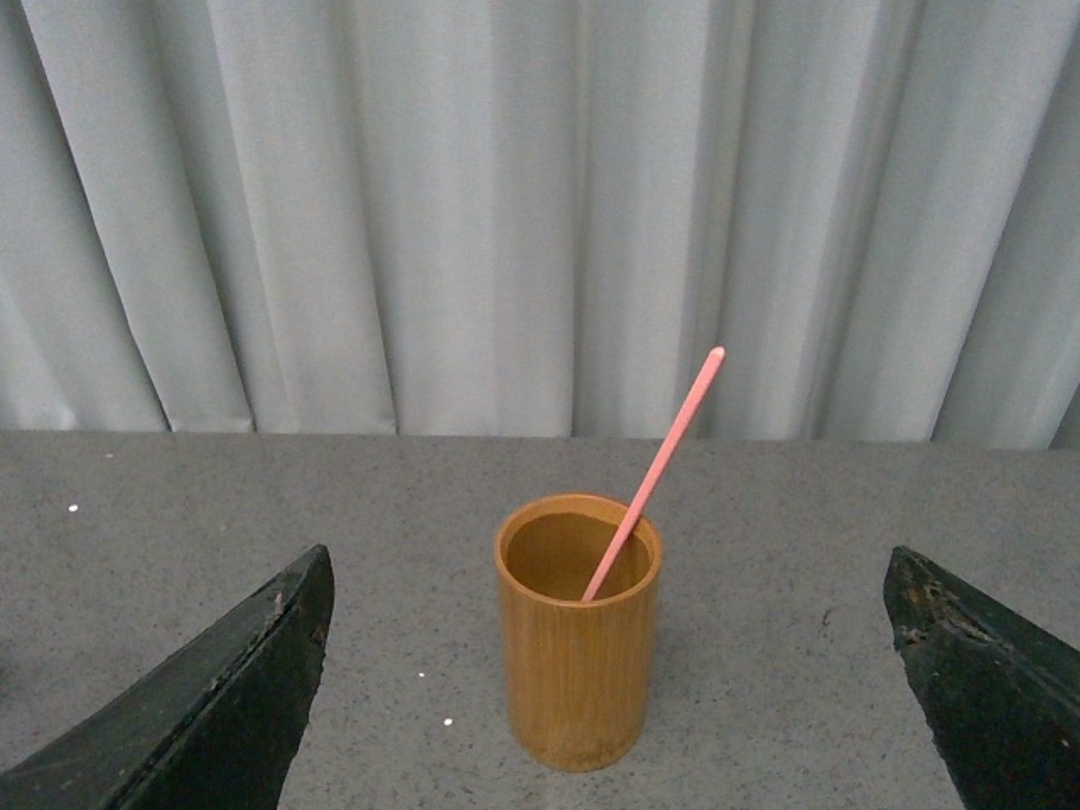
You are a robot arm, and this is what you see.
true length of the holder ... 149 millimeters
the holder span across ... 74 millimeters
